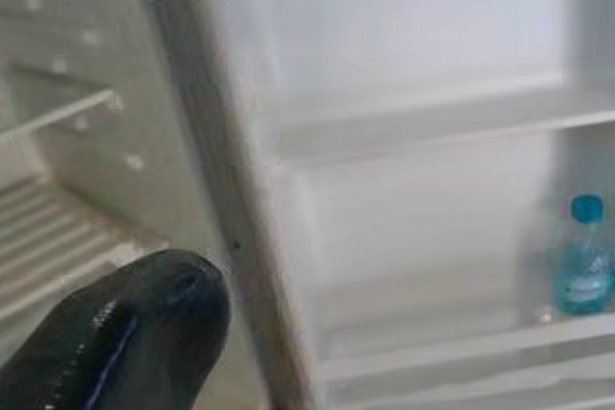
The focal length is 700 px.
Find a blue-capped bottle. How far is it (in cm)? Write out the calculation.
Pixel: (588, 265)
Edge pixels: (586, 195), (586, 313)
Size in the image = 313 − 195 = 118 px
Real size ≈ 12.2 cm
Distance from the camera = focal length × real size / size in the image = 700 × 12.2 / 118 = 72.4 cm
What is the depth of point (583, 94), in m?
0.59
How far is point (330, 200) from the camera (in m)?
0.67
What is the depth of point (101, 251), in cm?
72.1
